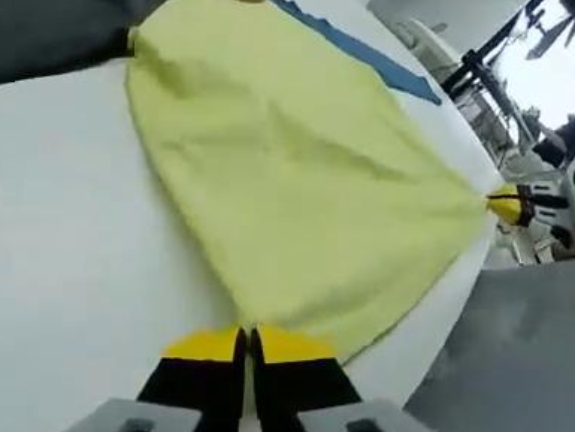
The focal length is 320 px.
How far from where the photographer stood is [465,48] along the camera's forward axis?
12.357ft

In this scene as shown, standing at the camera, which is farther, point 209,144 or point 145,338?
point 209,144

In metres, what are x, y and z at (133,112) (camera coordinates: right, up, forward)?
(-0.092, 0.062, 0.167)

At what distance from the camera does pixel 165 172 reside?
0.158 meters

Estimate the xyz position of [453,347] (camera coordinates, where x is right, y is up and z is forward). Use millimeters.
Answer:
(146, -114, 229)

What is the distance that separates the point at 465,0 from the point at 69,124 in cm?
544.0

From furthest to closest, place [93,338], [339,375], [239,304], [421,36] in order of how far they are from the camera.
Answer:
[421,36]
[239,304]
[93,338]
[339,375]

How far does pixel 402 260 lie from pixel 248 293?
0.437ft

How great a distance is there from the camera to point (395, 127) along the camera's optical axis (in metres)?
0.349

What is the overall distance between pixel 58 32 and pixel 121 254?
7.10 inches

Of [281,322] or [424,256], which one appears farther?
[424,256]

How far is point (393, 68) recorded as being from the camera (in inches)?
20.73

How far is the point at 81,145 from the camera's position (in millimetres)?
139

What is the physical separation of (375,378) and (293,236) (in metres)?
0.106

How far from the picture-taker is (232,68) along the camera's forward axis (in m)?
0.228

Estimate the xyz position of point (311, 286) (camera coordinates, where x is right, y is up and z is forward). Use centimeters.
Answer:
(1.3, -3.7, 16.4)

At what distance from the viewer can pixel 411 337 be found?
0.693 ft

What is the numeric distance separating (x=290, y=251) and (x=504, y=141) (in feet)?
7.123

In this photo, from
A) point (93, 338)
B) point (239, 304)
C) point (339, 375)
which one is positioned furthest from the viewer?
point (239, 304)

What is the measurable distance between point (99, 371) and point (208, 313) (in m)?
0.058

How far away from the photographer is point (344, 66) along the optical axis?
36.7 cm

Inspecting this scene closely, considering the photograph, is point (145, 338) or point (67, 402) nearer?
point (67, 402)

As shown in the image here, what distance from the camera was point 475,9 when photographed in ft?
11.132
